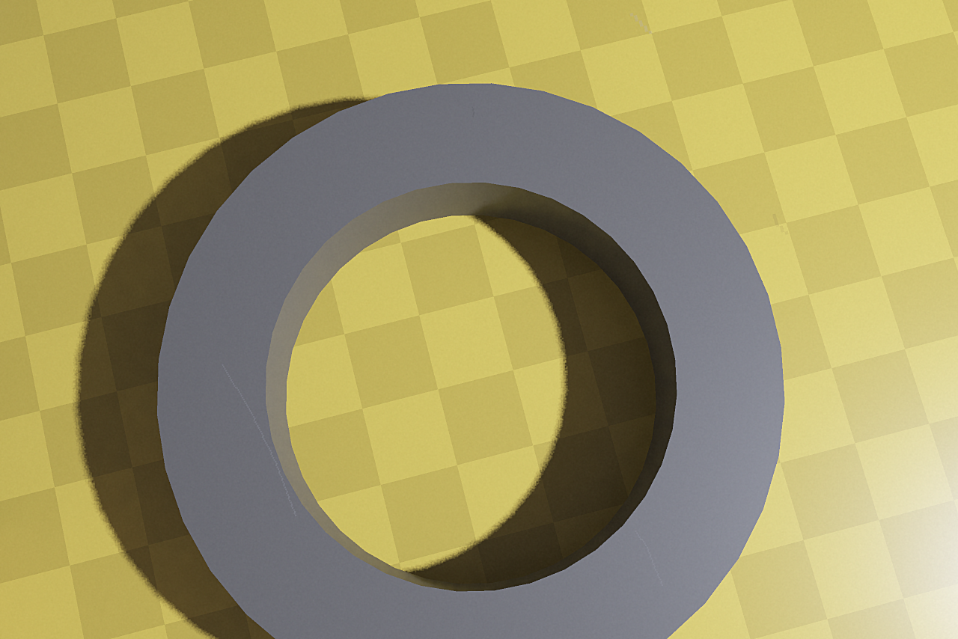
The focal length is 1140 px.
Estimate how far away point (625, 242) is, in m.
0.216
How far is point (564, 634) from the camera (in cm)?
20.4
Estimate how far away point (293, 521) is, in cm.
20.7
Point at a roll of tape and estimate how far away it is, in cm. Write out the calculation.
Pixel: (403, 185)
Edges: (159, 361), (781, 361)
Size in pixels = 781 - 159 = 622 px
True size ≈ 11.5 cm
Distance from the camera = focal length · true size / size in pixels = 1140 · 11.5 / 622 = 21.1 cm
